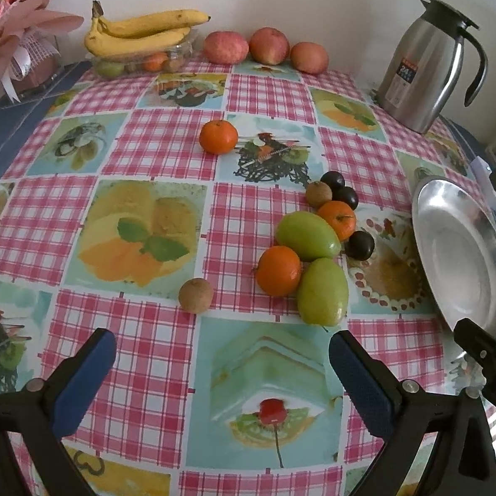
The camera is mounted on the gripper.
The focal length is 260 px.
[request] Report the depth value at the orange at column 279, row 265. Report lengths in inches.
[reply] 6.8
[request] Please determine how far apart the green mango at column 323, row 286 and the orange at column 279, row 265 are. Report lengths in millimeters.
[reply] 34
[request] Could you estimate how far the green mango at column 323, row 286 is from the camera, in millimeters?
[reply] 163
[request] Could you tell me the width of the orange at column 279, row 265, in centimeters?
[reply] 3.1
